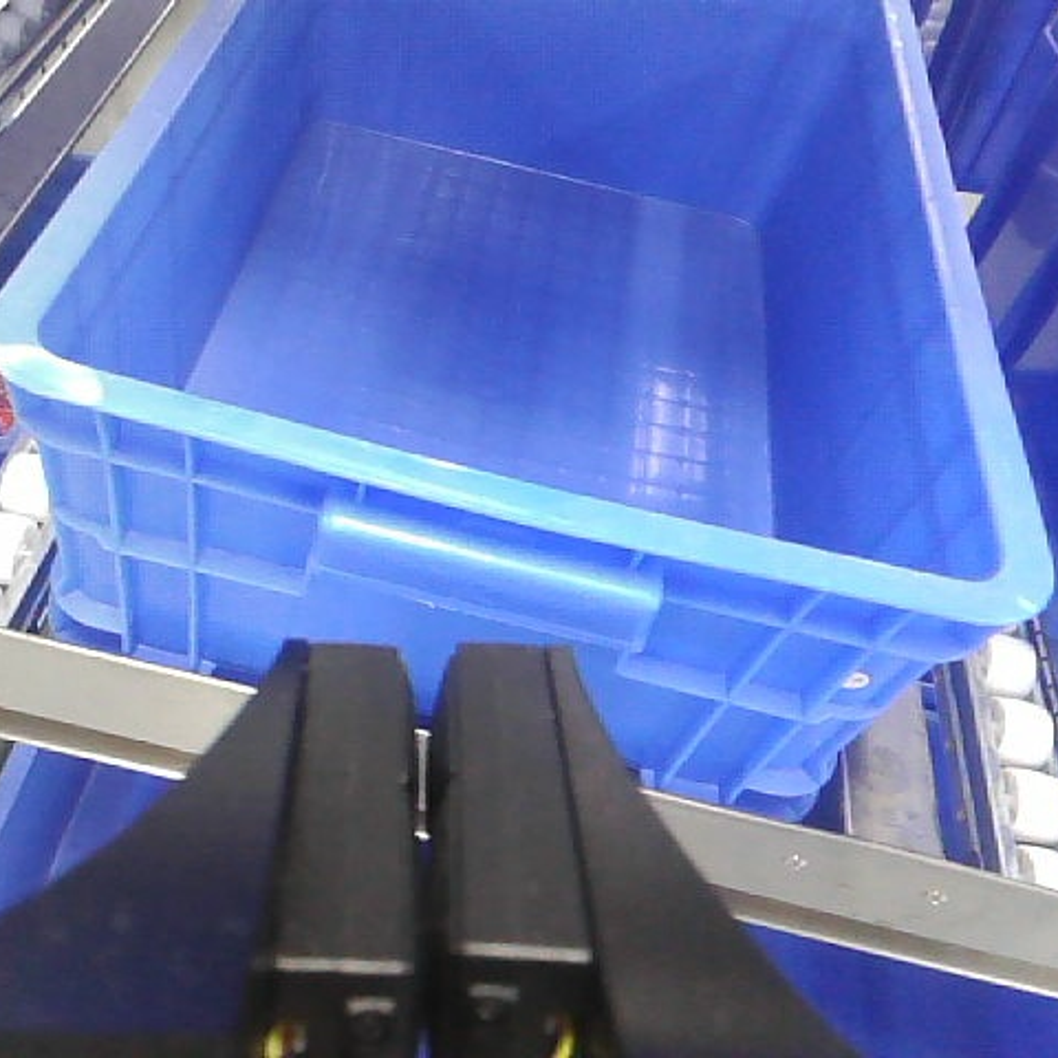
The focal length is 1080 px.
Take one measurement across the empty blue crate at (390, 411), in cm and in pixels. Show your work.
Actual size ≈ 31.5 cm
Endpoints: (18, 411), (1010, 411)
Apparent size = 1010 - 18 = 992 px
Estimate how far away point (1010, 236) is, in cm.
59.4
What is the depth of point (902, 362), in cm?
41.6
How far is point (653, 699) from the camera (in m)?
0.37
